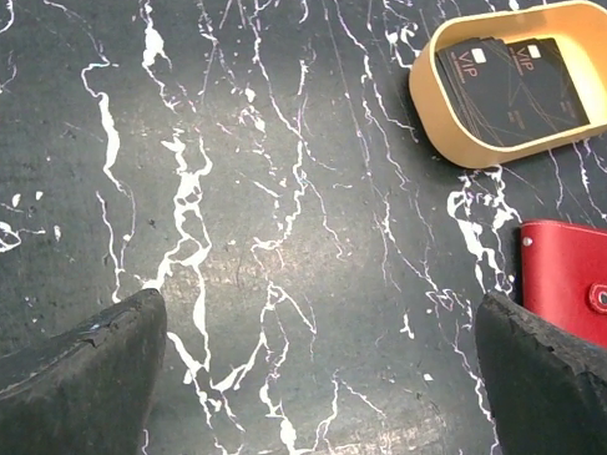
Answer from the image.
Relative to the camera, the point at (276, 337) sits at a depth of 12.8 inches.
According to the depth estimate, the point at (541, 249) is 14.5 inches from the camera.
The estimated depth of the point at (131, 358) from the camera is 4.9 inches.
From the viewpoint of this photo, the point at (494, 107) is 15.1 inches away.
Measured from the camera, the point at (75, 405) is 3.8 inches away.
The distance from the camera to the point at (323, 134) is 14.5 inches.
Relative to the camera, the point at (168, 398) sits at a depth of 11.8 inches.
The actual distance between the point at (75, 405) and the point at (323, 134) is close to 11.5 inches.
